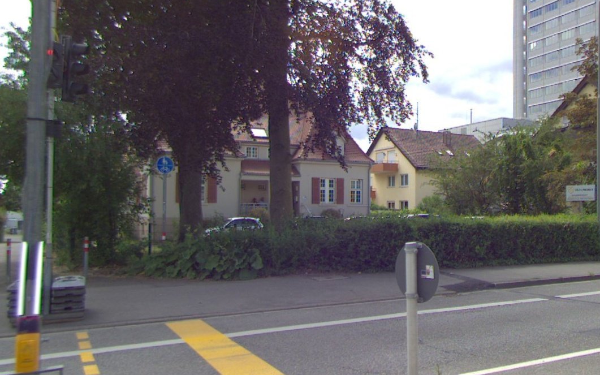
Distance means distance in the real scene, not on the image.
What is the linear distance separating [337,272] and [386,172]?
5087 cm

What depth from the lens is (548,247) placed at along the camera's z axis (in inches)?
589

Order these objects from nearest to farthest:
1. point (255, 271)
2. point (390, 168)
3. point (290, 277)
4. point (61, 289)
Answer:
1. point (61, 289)
2. point (290, 277)
3. point (255, 271)
4. point (390, 168)

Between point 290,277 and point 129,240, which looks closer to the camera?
point 290,277

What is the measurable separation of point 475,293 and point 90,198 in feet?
34.0

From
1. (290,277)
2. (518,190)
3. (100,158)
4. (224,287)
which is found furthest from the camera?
(518,190)

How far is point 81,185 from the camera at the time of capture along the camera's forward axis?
1535cm

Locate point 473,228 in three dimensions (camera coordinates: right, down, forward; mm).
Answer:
(4421, 1016, 13727)

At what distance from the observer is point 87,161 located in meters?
16.0

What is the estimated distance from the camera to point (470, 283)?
35.8 ft

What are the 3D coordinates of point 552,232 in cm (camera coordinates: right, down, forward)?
(706, 120, 1478)

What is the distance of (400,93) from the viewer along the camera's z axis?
18.5 meters

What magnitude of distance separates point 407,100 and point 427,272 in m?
15.4

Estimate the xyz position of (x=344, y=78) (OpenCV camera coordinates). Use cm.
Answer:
(139, -321, 1715)

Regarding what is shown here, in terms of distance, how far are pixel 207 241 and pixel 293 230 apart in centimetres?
199

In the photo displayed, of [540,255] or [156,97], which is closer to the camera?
[156,97]

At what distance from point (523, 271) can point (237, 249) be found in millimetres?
6390

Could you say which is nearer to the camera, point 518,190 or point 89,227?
point 89,227

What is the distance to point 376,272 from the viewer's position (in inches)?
472

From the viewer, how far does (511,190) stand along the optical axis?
31.6 m

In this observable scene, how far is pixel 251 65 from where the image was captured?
13.7 metres

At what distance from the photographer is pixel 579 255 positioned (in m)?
14.9

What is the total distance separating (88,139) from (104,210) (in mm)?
1902
